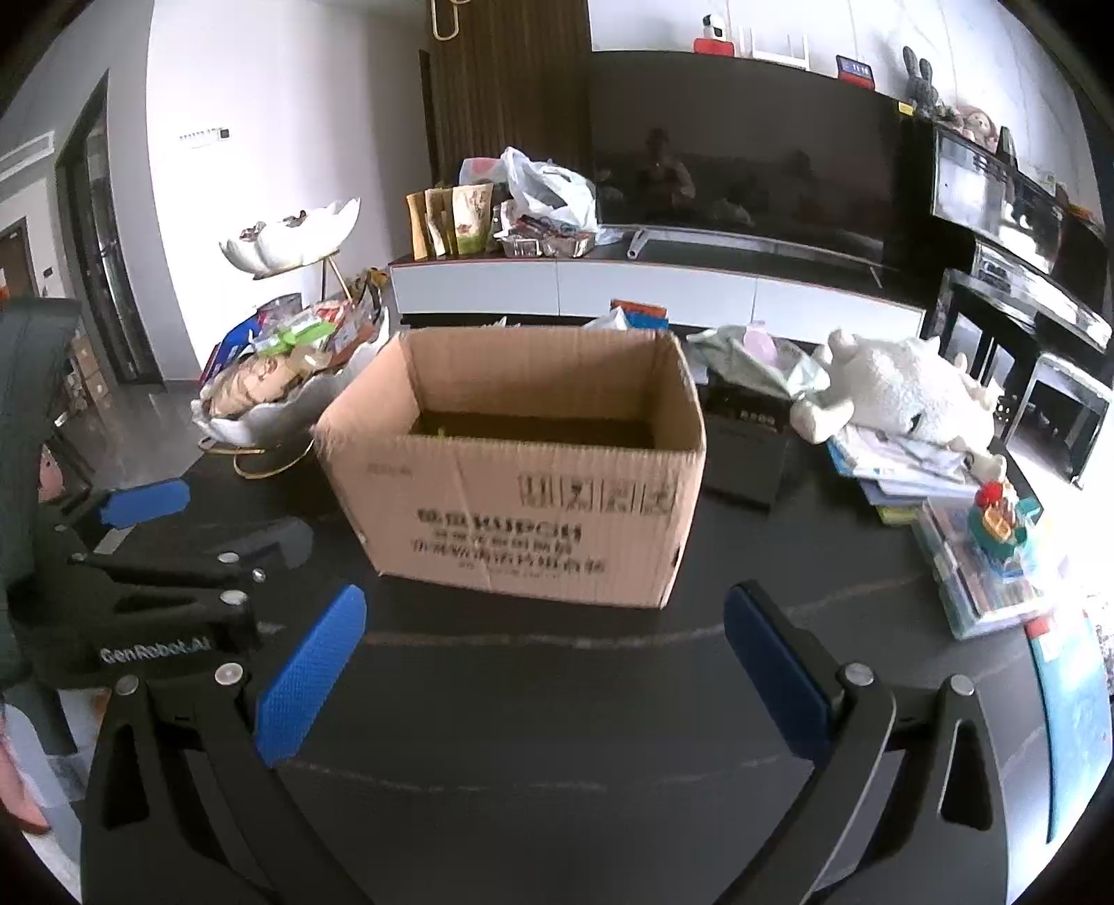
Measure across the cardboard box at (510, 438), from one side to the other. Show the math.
Physical span ~ 20.7 cm
Edges: (497, 593), (520, 326)
Span in pixels = sqrt((520 - 497)**2 + (593 - 326)**2) = 268 px
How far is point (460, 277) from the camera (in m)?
1.415
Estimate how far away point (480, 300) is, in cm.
145.4
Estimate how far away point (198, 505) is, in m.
0.414
